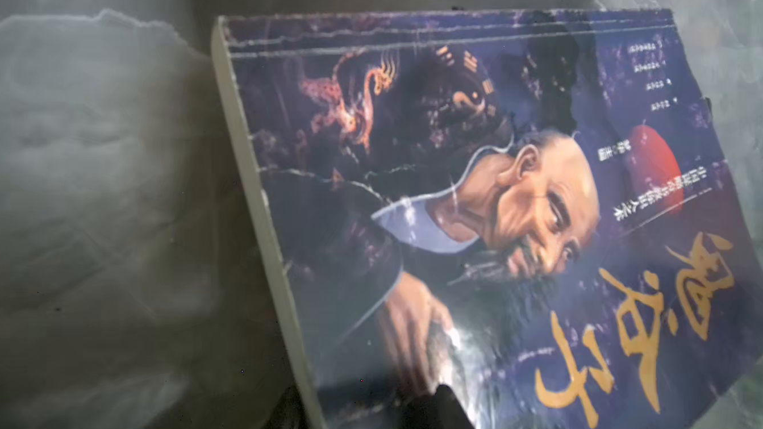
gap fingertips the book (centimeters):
6
